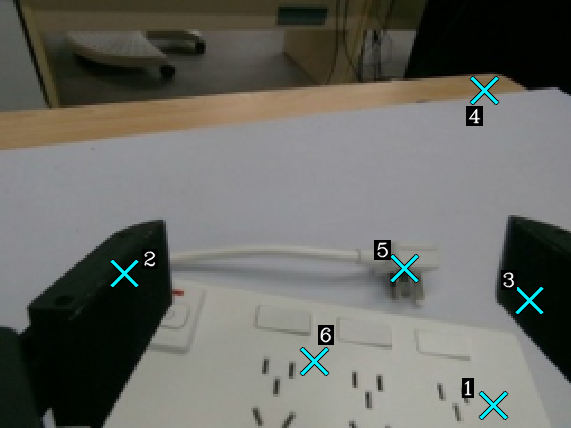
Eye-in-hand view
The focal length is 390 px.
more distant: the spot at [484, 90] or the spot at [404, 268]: The spot at [484, 90].
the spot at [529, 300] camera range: 3.4in.
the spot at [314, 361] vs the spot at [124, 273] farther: The spot at [314, 361].
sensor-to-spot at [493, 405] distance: 7.4in.
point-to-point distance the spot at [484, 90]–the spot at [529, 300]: 25.0in.
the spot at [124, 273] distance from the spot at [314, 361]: 5.4in.
